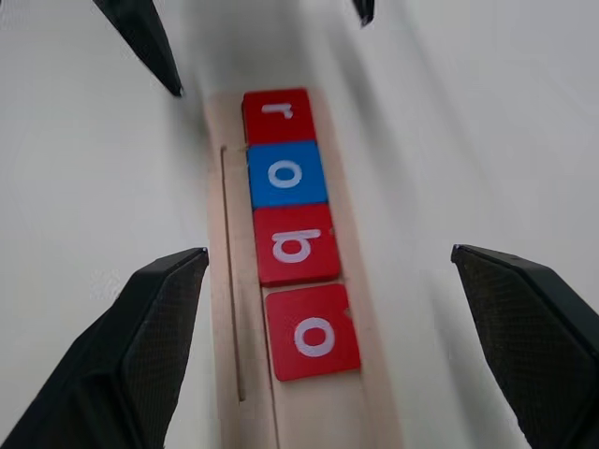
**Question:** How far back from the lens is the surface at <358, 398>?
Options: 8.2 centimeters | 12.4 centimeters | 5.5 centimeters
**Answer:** 12.4 centimeters

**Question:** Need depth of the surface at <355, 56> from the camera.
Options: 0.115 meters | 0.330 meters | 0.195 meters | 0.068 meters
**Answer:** 0.195 meters

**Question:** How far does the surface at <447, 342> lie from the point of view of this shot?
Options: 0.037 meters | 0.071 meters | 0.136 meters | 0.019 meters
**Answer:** 0.136 meters

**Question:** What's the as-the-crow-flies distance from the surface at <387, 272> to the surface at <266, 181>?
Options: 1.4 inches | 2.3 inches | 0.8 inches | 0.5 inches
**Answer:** 2.3 inches

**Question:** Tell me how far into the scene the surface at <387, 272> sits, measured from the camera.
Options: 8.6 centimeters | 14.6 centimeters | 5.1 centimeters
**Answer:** 14.6 centimeters

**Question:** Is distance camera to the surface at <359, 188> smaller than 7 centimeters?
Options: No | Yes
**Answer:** No

